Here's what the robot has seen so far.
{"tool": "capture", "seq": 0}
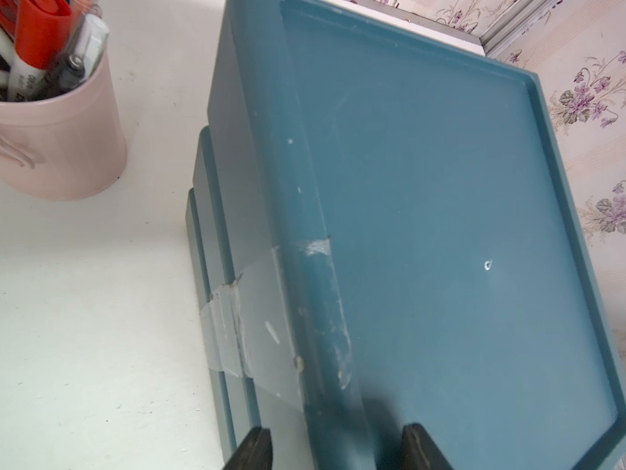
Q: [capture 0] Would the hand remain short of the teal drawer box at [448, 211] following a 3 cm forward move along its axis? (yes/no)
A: yes
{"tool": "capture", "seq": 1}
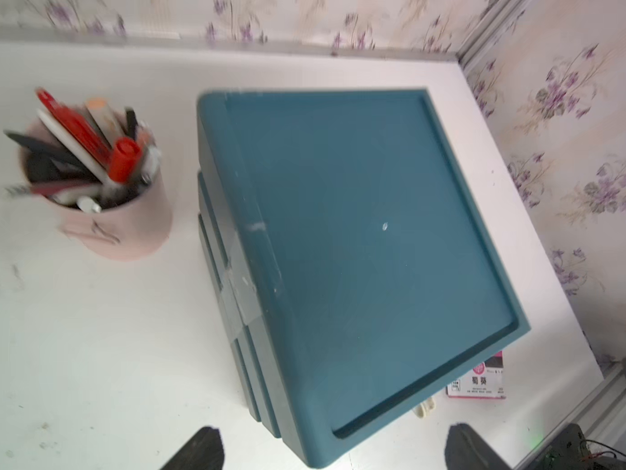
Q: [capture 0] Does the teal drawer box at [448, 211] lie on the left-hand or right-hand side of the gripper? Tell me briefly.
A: Pretty sure it's right.
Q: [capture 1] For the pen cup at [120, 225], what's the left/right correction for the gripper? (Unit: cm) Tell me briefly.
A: Best guess: 18.9 cm to the left.
